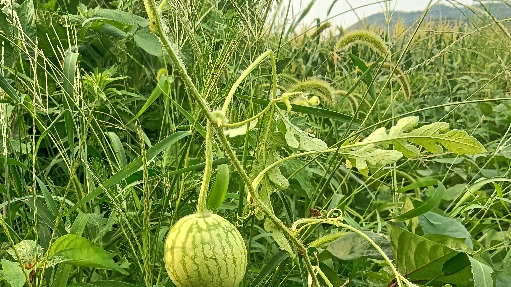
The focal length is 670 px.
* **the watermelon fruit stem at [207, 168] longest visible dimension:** 7.7 cm
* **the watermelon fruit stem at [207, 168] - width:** 0.5 cm
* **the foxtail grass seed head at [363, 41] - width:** 1.7 cm
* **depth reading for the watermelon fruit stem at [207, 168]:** 53.4 cm
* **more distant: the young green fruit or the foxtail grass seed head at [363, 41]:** the foxtail grass seed head
